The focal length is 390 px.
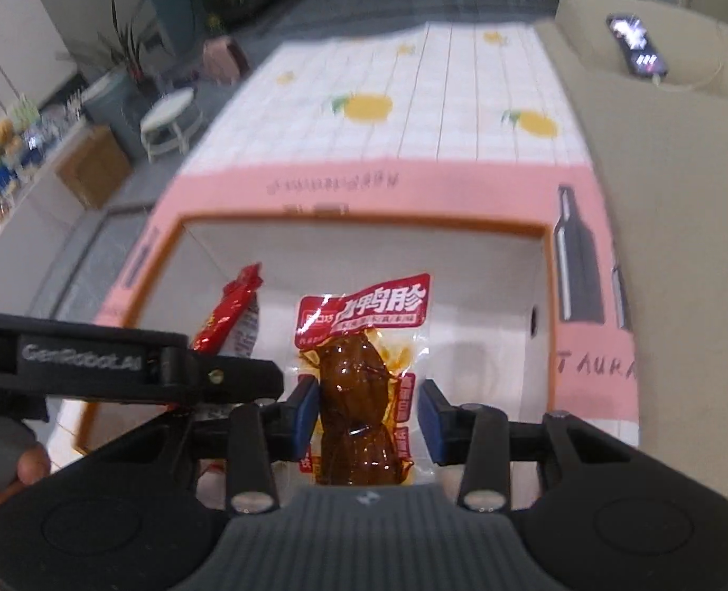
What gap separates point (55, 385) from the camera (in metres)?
0.08

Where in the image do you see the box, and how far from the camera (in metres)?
[365, 227], 0.264 metres

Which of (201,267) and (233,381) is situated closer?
(233,381)

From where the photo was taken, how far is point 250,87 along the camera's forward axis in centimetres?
67.8

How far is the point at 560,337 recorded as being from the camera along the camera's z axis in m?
0.29

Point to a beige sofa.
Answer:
[693, 203]

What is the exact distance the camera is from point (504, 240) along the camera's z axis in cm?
23.8

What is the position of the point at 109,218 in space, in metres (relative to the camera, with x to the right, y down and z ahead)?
(-0.991, -0.300, 1.294)

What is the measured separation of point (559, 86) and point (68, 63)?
6.896ft

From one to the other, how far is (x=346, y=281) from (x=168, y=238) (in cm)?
15.4

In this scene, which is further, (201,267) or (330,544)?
(201,267)

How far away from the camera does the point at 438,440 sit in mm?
97

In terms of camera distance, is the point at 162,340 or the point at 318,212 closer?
the point at 162,340

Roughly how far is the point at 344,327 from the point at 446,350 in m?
0.18

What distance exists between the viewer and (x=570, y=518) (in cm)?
4.8

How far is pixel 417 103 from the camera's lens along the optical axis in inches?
20.17

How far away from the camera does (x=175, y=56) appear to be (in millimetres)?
2035

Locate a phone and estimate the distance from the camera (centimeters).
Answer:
(637,53), 47.9 centimeters

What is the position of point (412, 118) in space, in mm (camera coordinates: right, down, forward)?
(65, -237, 492)

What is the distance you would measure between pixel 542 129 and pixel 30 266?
5.579 ft
